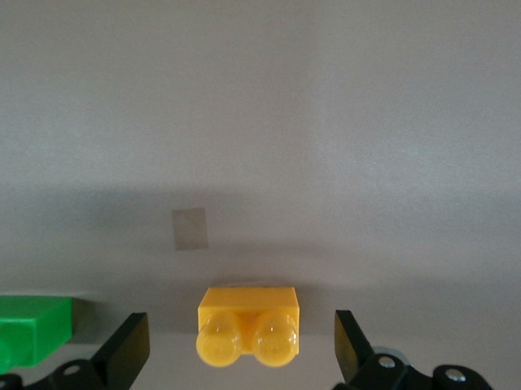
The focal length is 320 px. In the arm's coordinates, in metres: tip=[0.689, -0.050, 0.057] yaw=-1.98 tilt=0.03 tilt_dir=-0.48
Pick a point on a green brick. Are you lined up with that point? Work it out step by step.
Green brick: at (33, 328)
Going straight down, the gripper lands at: (248, 278)
Offset right in the image ≈ -0.132 m
Offset up in the image ≈ -0.017 m
Image right, in the arm's axes = (cos(yaw), sin(yaw)) = (cos(-1.98), sin(-1.98)) = (-0.398, -0.917)
Image up, in the arm's axes = (-sin(yaw), cos(yaw)) = (0.917, -0.398)
Move = offset right * image right + offset up * image up = -0.132 * (-0.398, -0.917) + (-0.017) * (0.917, -0.398) = (0.037, 0.128) m
New position = tip + move = (0.689, -0.050) + (0.037, 0.128) = (0.726, 0.078) m
Length of the move = sqrt(0.037^2 + 0.128^2) = 0.133 m
Lined up (within 0.02 m)? 0.133 >= 0.02, so no
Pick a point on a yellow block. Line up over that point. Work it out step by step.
Yellow block: at (248, 328)
Going straight down, the gripper lands at: (248, 278)
Offset right in the image ≈ 0.001 m
Offset up in the image ≈ -0.019 m
Image right, in the arm's axes = (cos(yaw), sin(yaw)) = (cos(-1.98), sin(-1.98)) = (-0.398, -0.917)
Image up, in the arm's axes = (-sin(yaw), cos(yaw)) = (0.917, -0.398)
Move = offset right * image right + offset up * image up = 0.001 * (-0.398, -0.917) + (-0.019) * (0.917, -0.398) = (-0.018, 0.007) m
New position = tip + move = (0.689, -0.050) + (-0.018, 0.007) = (0.671, -0.043) m
Length of the move = sqrt((-0.018)^2 + 0.007^2) = 0.019 m
Lined up to begin with (within 0.02 m)? 0.019 < 0.02, so yes
